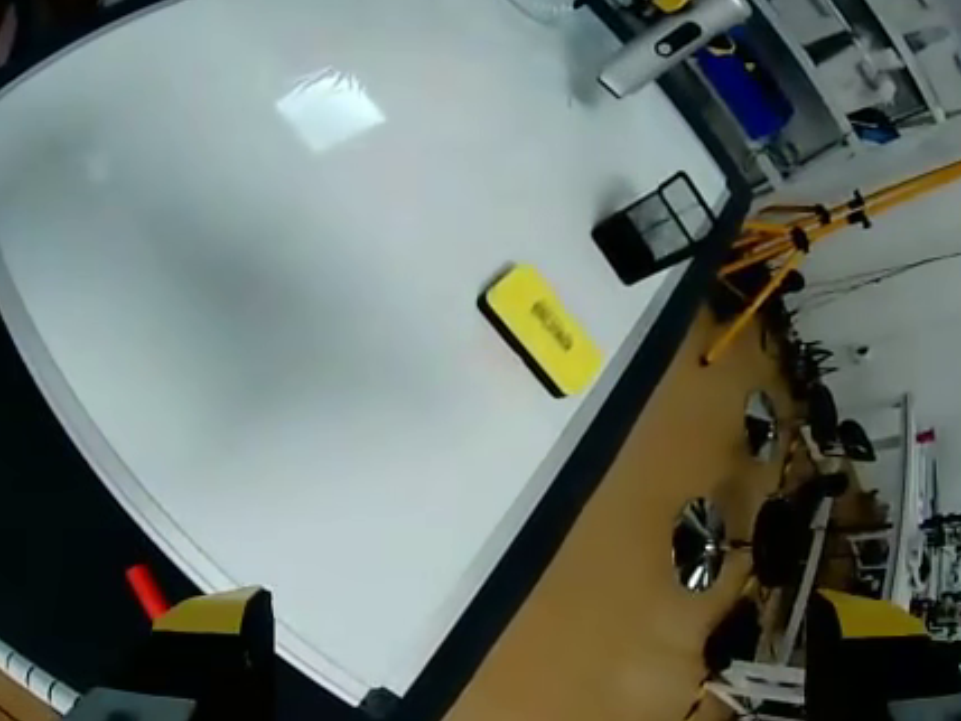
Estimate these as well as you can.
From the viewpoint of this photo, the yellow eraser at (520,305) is 361 millimetres away.
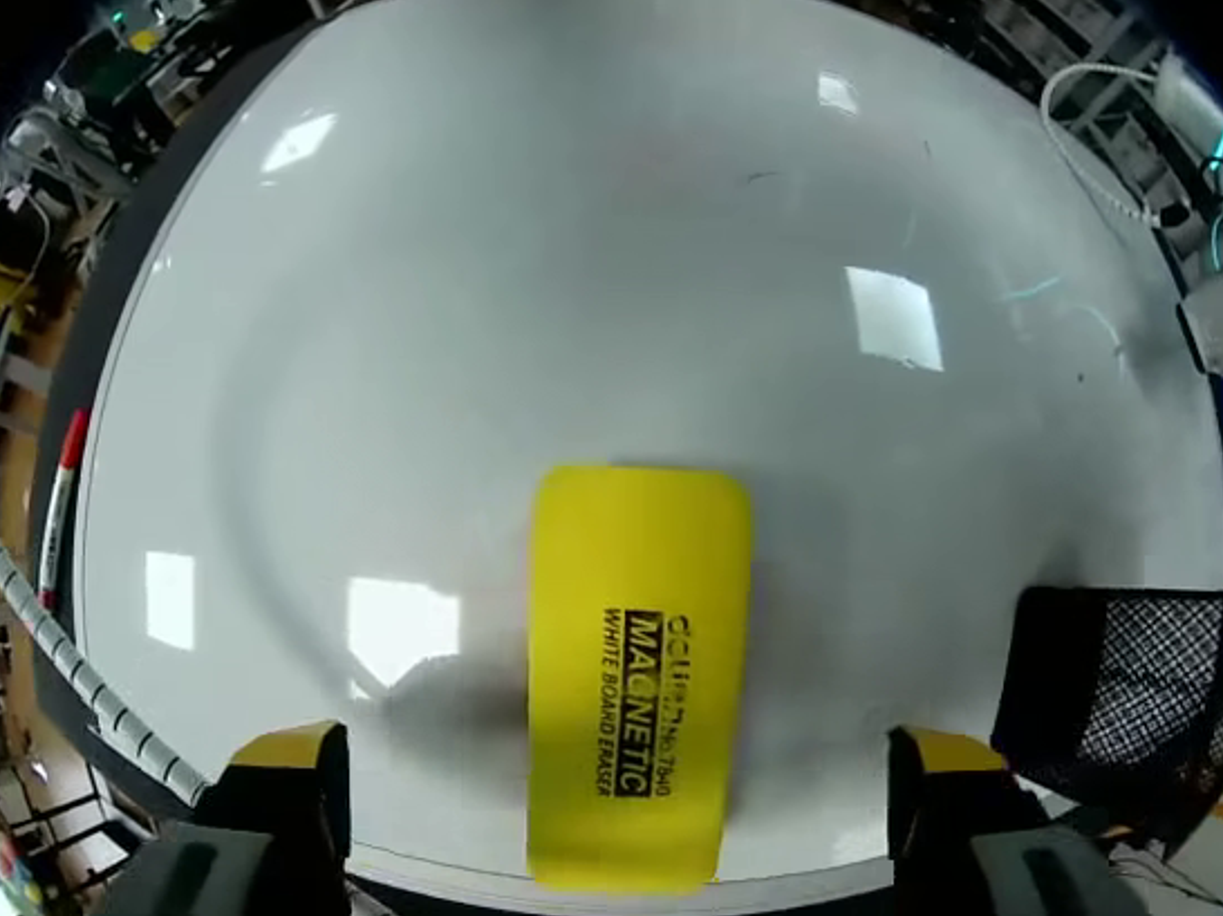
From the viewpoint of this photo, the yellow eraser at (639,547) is 98 millimetres away.
